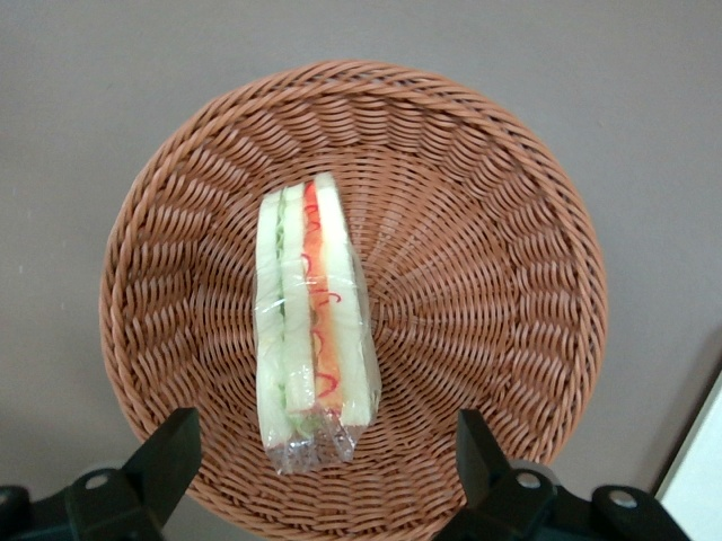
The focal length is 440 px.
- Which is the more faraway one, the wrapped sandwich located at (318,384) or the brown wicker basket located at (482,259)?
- the brown wicker basket
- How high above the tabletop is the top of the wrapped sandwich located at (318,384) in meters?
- 0.135m
